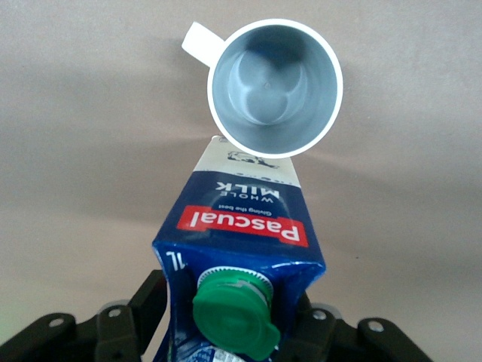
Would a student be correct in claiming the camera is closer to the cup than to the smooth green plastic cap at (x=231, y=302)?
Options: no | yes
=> no
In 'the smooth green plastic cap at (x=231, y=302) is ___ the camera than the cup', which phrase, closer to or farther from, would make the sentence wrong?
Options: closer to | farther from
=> farther from
